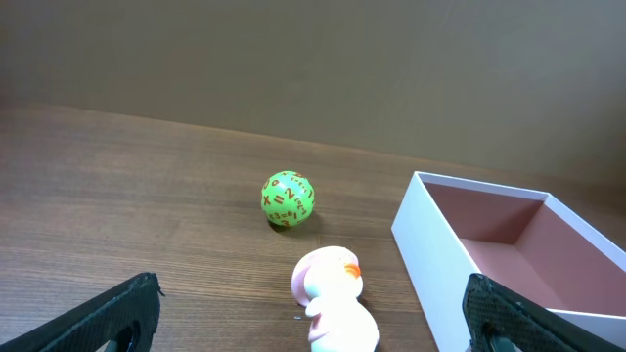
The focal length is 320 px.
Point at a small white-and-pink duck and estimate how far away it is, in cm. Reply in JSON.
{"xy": [333, 299], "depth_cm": 25.4}
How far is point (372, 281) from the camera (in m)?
0.34
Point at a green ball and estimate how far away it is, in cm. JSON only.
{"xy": [289, 198], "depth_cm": 35.2}
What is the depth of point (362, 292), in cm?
32.1
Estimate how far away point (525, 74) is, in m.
0.59
